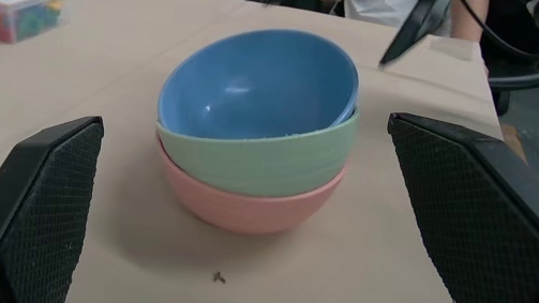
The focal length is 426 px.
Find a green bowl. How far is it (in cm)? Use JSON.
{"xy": [255, 160], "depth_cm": 22.7}
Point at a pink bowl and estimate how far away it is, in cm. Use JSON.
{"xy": [246, 210], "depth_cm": 24.7}
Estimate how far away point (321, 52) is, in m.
0.300
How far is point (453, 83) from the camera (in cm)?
52.2
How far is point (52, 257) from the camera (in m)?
0.071
